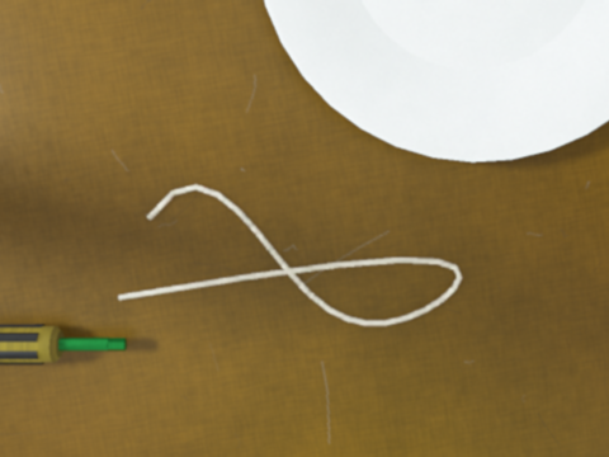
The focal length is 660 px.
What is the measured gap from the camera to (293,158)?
391 millimetres

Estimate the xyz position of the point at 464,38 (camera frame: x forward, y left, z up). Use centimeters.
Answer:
(38.5, -9.2, 10.9)

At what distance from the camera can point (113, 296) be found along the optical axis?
0.394 meters

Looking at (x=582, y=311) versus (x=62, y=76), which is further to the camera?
(x=582, y=311)

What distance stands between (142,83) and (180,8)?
4.8cm

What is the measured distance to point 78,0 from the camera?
1.236 feet

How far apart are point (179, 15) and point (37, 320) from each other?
7.90 inches

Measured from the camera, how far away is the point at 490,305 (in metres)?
0.404

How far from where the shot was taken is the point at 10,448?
1.310ft

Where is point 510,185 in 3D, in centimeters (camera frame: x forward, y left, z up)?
(39.8, -12.2, 2.5)

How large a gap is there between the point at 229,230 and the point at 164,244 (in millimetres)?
40

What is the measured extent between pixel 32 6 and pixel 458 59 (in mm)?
249

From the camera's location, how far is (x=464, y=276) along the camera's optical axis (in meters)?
0.402

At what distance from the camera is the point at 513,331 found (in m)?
0.406

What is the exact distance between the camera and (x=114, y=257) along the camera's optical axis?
1.284ft

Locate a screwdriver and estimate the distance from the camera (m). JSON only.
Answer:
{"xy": [20, 344], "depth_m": 0.372}

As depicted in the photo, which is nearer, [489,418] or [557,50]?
[557,50]
